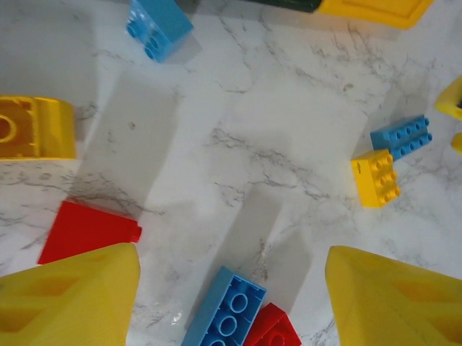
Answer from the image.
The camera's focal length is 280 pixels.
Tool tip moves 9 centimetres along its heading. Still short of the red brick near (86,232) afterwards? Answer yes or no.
No
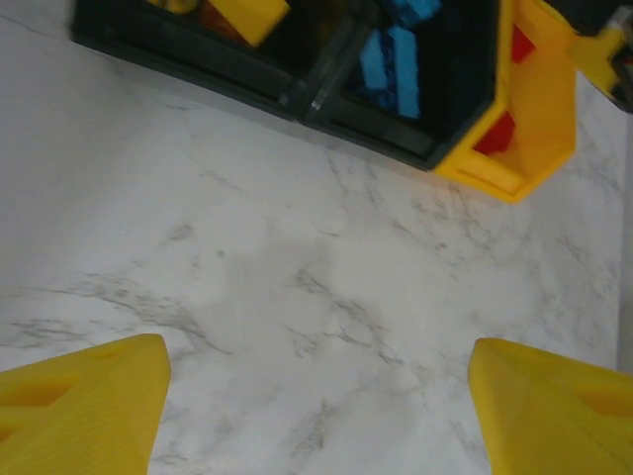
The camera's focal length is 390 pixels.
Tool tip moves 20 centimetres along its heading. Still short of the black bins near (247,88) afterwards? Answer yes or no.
No
